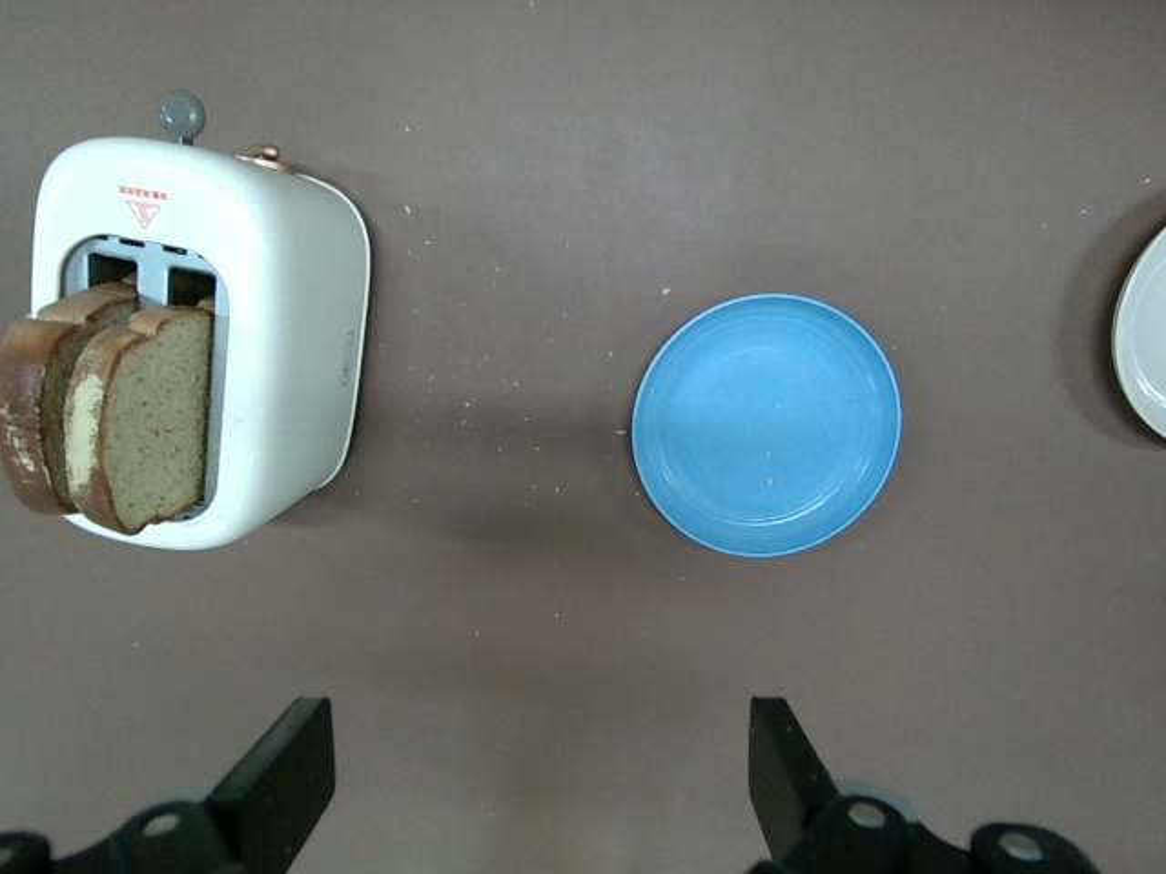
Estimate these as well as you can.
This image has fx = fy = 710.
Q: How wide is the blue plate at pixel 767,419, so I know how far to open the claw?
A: 0.198 meters
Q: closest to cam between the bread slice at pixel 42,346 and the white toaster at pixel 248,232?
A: The bread slice
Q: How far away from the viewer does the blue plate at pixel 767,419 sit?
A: 0.537 meters
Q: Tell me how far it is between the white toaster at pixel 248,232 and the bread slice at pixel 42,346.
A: 0.107 meters
